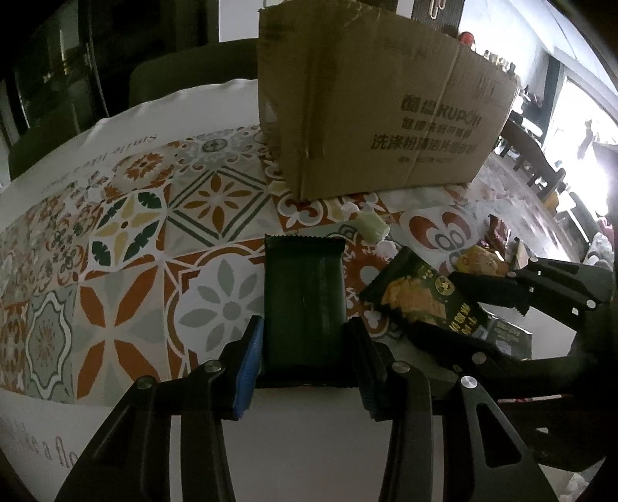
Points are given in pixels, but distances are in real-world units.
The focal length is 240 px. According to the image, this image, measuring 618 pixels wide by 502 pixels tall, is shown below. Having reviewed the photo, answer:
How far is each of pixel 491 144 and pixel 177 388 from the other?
1.057ft

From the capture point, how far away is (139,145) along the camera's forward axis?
0.24 m

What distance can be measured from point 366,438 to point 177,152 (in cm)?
31.3

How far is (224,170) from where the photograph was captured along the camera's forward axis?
0.20m

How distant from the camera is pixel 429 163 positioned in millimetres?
181

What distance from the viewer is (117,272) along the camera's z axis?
138mm

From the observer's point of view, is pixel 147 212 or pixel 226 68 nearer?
pixel 147 212

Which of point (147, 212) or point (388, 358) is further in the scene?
point (147, 212)

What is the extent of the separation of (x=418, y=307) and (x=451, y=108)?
0.15 metres

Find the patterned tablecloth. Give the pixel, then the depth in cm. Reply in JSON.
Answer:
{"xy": [128, 278], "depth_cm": 13.6}

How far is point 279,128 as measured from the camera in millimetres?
165

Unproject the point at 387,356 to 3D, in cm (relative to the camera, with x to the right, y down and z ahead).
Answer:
(3.3, 3.9, 8.8)

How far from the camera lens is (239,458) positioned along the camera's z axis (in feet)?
0.28

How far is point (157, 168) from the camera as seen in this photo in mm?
207

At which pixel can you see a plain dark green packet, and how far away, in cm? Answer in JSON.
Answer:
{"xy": [303, 301], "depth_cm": 12.7}

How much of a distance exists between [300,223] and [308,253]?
39mm

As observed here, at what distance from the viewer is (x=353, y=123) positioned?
128mm

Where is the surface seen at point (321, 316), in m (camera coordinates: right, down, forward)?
(0.008, 0.028, 0.123)

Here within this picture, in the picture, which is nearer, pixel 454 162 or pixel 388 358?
pixel 388 358
